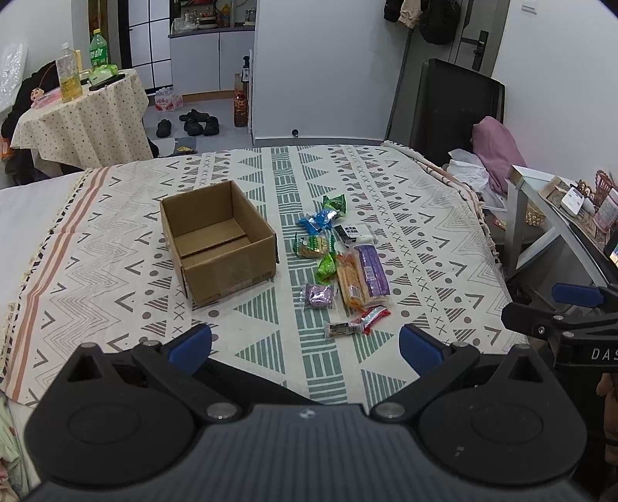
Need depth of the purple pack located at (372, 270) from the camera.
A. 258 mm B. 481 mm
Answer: B
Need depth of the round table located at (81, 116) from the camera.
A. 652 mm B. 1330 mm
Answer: A
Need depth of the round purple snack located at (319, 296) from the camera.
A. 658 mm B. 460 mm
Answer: B
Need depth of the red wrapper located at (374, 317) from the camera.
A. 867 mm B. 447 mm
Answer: B
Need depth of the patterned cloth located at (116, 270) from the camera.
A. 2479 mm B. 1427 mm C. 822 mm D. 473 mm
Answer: D
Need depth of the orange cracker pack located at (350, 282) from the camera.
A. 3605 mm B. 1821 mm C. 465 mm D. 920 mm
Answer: C
